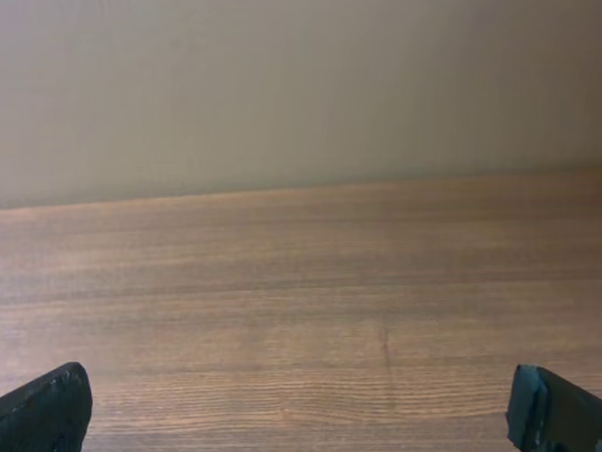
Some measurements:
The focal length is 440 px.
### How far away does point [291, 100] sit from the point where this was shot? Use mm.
The depth is 579 mm.

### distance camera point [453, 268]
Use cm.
I'd estimate 42.7 cm.

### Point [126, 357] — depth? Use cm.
35.5 cm, roughly.

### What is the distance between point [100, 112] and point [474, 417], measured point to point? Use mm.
Estimated: 555 mm.

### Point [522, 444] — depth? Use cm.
Estimated at 9.2 cm.

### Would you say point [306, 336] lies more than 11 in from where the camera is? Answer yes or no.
yes

